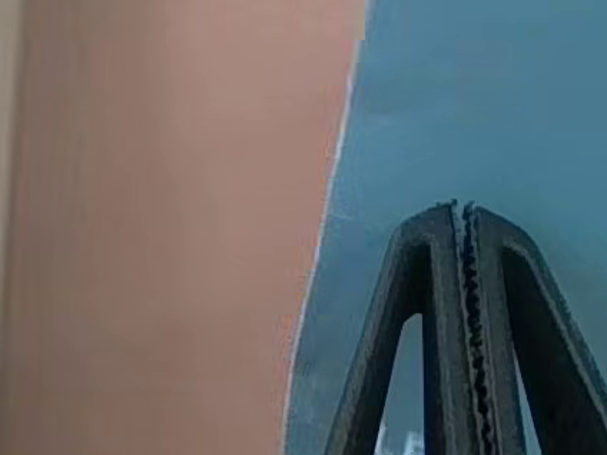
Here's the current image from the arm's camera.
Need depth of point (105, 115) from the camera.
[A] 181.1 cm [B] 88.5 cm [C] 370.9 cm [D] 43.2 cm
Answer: [D]
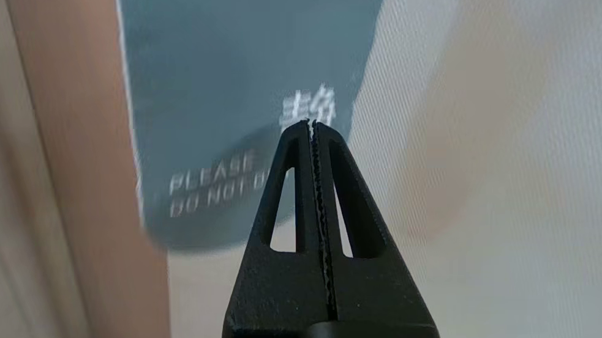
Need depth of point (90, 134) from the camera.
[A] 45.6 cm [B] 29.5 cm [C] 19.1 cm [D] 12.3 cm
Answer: [A]
